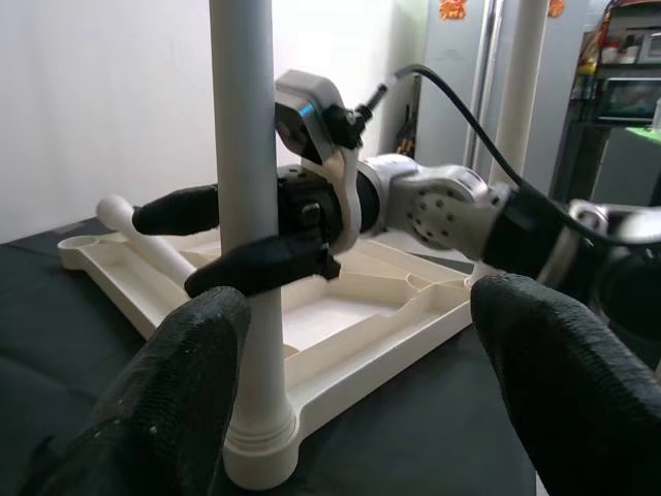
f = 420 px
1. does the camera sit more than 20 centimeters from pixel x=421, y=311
Yep
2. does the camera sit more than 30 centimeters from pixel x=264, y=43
Nope
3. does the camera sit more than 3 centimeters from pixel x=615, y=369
Yep
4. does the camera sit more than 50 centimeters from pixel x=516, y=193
Nope
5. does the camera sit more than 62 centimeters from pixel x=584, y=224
Nope
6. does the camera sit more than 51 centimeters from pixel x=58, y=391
Nope
